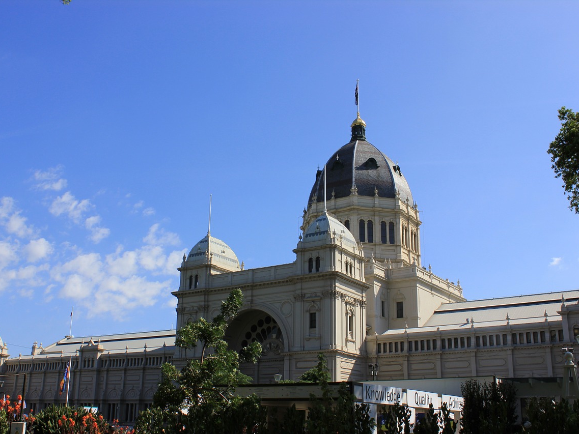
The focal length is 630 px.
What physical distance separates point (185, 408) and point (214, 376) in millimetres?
4622

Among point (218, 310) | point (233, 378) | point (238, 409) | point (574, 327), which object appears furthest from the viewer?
point (218, 310)

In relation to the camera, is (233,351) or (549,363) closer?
(233,351)

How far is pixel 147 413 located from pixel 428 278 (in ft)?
174

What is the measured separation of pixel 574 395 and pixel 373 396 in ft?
49.1

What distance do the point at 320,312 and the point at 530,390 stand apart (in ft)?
77.8

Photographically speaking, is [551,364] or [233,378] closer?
[233,378]

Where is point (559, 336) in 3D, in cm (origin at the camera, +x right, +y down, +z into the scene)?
(2507, 1111, 5920)

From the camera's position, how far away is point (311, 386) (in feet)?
94.0

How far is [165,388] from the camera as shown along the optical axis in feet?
116

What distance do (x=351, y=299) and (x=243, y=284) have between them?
12167 mm

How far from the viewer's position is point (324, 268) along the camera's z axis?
64942mm

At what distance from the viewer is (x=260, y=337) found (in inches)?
2845

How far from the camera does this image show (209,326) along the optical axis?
125 ft

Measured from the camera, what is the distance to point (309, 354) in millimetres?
62821

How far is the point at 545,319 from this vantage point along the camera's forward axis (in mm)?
60471

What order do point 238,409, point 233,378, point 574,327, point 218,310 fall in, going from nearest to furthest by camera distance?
point 238,409, point 233,378, point 574,327, point 218,310

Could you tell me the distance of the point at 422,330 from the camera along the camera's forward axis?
66928mm

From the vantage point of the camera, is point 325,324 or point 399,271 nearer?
point 325,324

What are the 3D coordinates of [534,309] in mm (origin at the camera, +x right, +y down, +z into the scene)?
(25958, 9815, 67501)

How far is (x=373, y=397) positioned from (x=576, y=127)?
15721 mm

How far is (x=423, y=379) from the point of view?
48.5 meters

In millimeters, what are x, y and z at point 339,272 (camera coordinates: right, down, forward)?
(5097, 5681, 64280)
